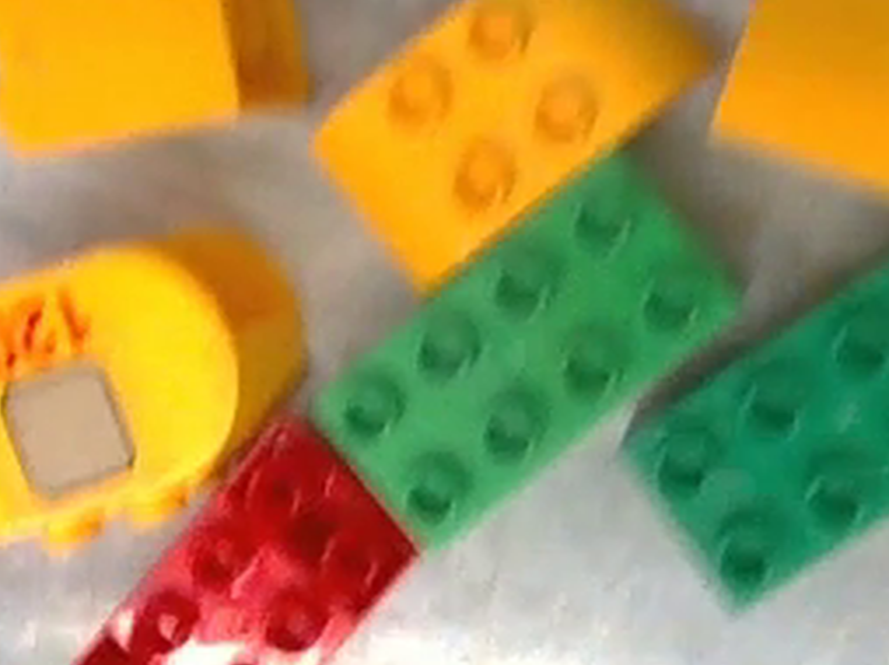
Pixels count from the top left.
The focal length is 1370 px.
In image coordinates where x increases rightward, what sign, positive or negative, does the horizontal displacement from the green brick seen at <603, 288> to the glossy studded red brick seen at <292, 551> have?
negative
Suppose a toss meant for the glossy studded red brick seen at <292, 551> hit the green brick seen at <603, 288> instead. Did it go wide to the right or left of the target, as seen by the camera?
right
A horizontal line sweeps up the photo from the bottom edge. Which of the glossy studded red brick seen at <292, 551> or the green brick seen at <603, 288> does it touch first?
the glossy studded red brick
